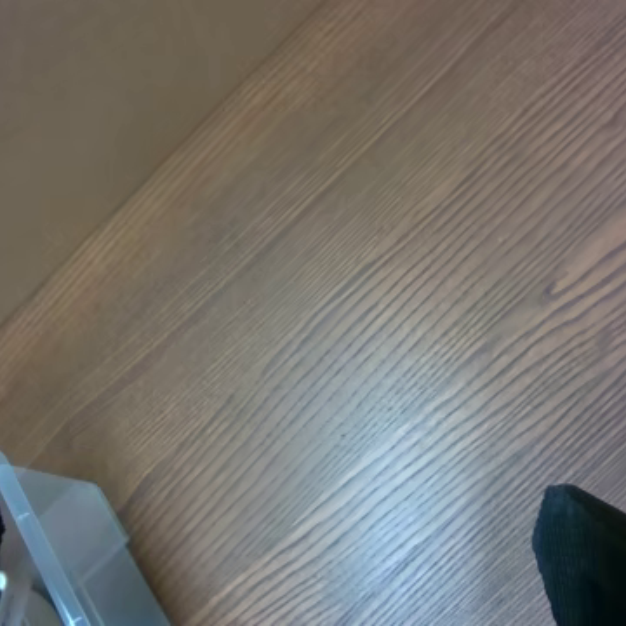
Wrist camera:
Please report the left/right offset of the container at (65,562) from the gripper. In centimeters, please.
Answer:
left: 13.4
In the approach direction, what's the distance between the fingertips and the container at (65,562) in centimeters? Number only.
Answer:
20.5
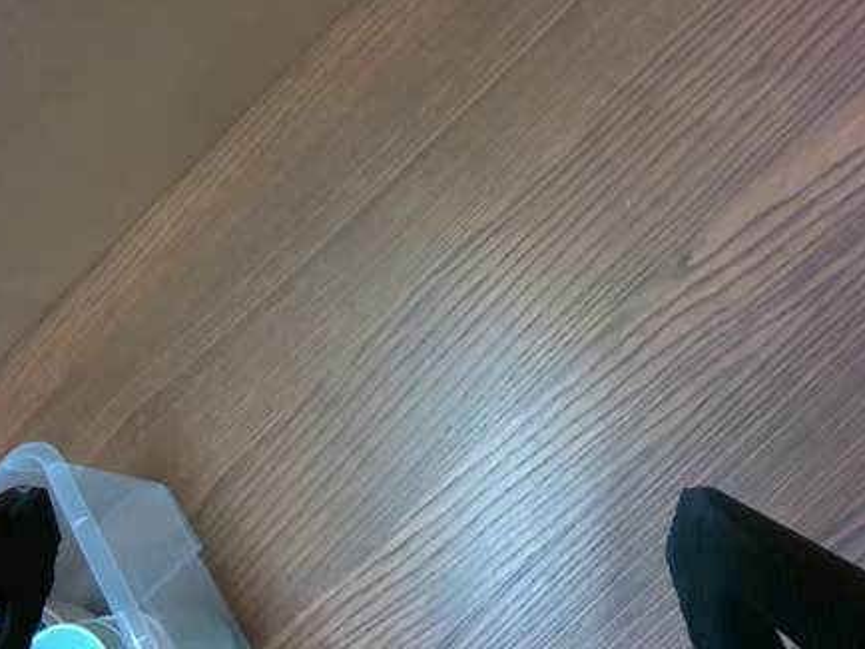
Please report the left/right offset of the container at (130,572) from the gripper. In centimeters, please.
Answer:
left: 13.6
In the approach direction, what's the distance between the fingertips and the container at (130,572) in centimeters? Number only.
Answer:
20.9
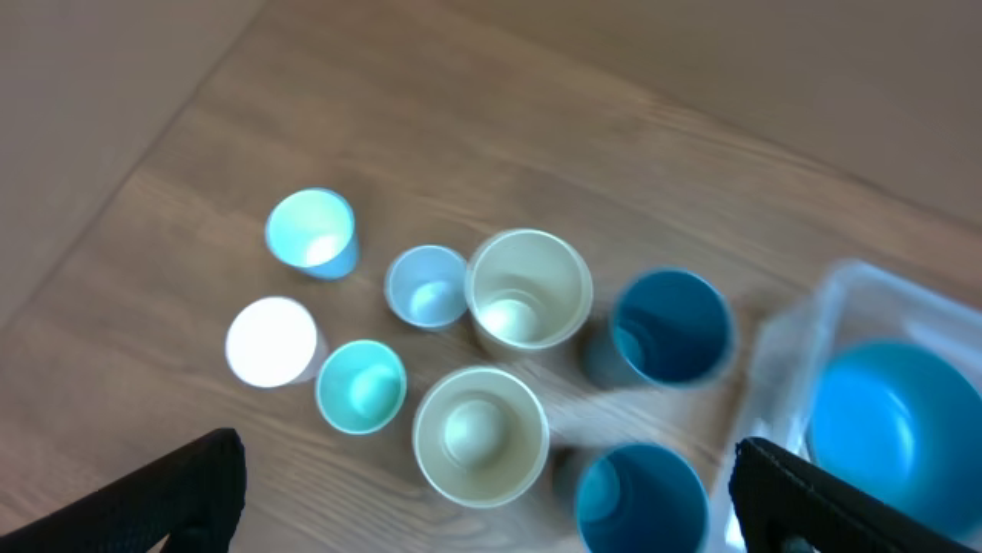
Please report the left/right offset of the beige cup at (479,424) from the gripper. In centimeters, please.
Answer:
left: 1.5
In the approach direction, what's the distance between the fingertips and the beige cup at (479,424) in centimeters? Number only.
Answer:
30.9
